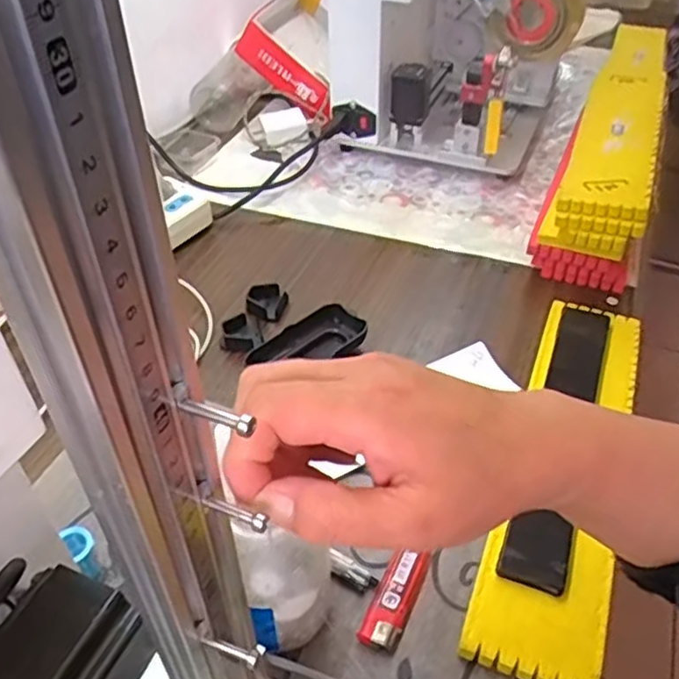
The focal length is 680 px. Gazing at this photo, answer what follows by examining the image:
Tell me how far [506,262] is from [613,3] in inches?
35.22

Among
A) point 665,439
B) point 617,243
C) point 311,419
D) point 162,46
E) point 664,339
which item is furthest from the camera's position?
point 664,339

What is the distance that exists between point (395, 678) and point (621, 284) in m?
0.440

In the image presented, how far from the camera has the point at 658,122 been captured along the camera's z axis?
2.415 ft

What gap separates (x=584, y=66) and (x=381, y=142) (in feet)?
1.401

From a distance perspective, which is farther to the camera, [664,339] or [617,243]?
[664,339]

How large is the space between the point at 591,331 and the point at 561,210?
120 millimetres

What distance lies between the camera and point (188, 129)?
0.922 meters

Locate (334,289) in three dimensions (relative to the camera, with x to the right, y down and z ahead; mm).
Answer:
(-5, -50, 677)

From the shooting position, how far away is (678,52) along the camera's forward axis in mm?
1437

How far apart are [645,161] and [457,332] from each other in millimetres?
283

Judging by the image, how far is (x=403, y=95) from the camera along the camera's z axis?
81.3cm

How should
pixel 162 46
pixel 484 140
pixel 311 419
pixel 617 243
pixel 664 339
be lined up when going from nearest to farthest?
pixel 311 419 → pixel 617 243 → pixel 484 140 → pixel 162 46 → pixel 664 339

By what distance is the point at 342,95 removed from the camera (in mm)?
840

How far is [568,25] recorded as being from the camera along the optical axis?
85.3cm

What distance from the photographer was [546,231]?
65.1 cm

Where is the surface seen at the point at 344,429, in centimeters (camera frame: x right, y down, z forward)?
(0.2, 3.2, 23.9)

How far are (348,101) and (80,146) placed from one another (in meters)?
0.747

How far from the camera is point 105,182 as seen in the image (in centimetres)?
14.8

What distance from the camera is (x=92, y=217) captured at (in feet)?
0.483

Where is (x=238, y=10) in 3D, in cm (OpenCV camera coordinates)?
(-15.1, -49.1, 100.5)

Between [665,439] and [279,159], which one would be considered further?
[279,159]

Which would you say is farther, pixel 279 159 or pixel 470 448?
pixel 279 159
